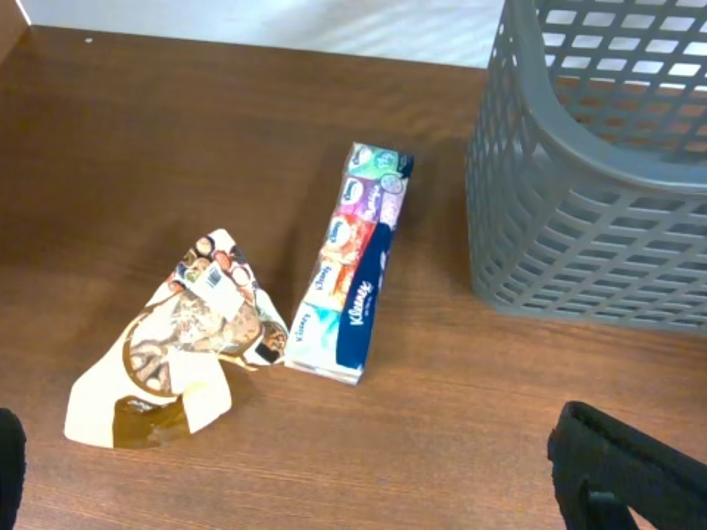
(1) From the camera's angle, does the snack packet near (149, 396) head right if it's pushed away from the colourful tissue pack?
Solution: no
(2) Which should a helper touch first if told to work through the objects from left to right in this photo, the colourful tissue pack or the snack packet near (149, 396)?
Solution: the snack packet
